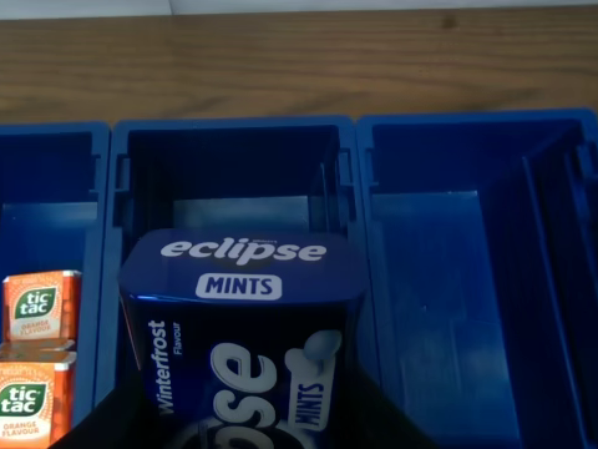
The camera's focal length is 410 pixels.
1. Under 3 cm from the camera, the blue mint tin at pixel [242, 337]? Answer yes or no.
no
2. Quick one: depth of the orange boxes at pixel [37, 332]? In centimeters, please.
19.0 cm
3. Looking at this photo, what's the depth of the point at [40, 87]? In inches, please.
9.7 in
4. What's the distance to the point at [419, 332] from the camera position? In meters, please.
0.229 m
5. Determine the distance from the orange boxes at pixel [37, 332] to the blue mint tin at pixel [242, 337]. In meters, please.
0.184 m
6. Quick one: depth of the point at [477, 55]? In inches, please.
11.2 in
